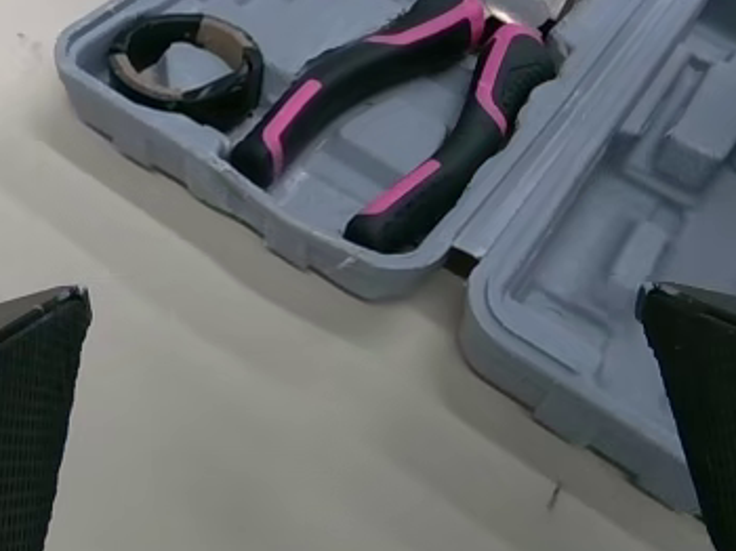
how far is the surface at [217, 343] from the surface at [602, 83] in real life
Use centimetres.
14.1
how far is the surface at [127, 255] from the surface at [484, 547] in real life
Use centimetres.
10.7
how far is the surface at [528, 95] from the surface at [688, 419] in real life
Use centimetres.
16.6
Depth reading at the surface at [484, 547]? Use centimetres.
17.5
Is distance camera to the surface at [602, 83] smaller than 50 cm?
yes
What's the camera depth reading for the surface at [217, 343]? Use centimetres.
19.2
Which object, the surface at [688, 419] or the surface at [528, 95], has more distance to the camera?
surface at [528, 95]
